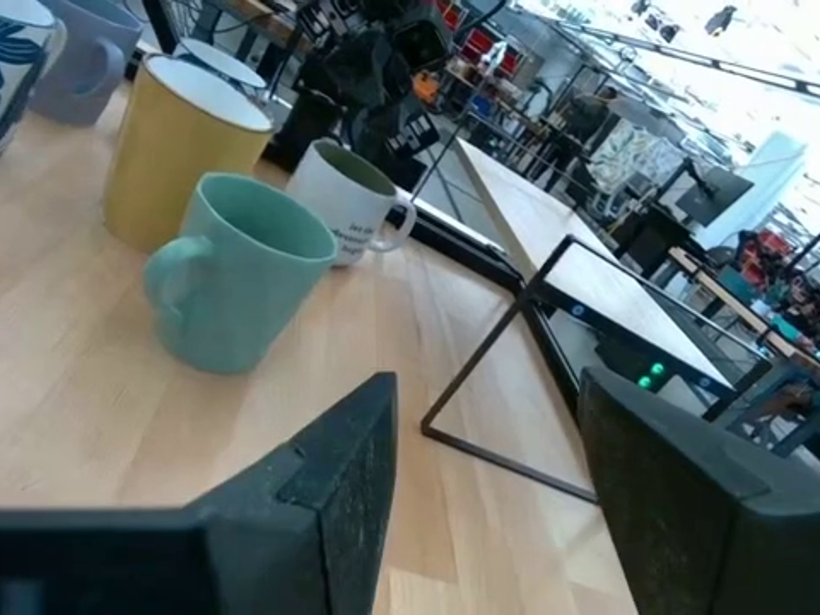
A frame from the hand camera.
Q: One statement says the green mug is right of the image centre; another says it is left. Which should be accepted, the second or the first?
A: the second
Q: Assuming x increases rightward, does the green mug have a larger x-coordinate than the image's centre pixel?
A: no
